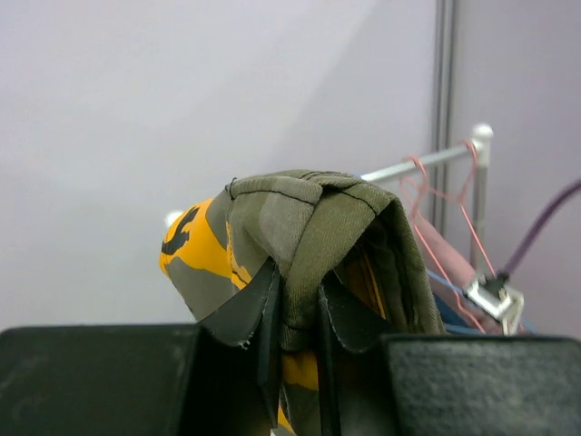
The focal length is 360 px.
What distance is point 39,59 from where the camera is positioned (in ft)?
1.59

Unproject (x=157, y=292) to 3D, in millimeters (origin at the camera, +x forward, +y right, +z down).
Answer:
(661, -258, 137)

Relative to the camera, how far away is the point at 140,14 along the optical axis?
51.9cm

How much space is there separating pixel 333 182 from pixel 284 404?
74mm

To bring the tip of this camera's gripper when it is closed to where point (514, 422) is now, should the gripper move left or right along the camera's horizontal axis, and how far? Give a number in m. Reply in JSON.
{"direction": "right", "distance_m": 0.017}

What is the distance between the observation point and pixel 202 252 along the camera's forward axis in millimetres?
187

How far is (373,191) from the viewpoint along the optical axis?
11.2cm

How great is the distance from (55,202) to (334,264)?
0.58 meters

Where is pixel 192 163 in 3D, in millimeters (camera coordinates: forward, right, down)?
(619, -179, -95)

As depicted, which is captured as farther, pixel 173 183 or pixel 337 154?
pixel 337 154

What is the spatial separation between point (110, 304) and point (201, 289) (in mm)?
531

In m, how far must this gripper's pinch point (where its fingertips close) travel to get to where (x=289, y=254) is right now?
0.04

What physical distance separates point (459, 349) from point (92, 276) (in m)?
0.68

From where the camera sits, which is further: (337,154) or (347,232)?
(337,154)

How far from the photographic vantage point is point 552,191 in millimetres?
655

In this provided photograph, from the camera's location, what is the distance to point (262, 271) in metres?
0.12

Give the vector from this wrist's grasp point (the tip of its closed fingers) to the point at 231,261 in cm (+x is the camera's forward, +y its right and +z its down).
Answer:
(0.8, -2.9, 0.0)

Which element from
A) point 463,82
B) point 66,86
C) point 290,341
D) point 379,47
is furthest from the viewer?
point 463,82

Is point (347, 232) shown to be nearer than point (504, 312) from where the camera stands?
Yes

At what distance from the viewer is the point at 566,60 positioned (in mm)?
580

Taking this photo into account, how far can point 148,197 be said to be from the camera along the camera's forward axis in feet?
1.98

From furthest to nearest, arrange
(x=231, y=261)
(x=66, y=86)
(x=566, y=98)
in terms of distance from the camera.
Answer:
(x=566, y=98) > (x=66, y=86) > (x=231, y=261)

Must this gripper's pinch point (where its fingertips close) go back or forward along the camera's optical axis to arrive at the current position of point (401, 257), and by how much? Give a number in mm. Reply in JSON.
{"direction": "back", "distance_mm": 25}

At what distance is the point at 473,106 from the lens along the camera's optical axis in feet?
2.47

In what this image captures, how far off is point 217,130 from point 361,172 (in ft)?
1.09

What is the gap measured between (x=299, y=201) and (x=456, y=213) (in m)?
0.84

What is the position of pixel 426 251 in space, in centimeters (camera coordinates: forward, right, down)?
(69.3, 25.7, 6.4)
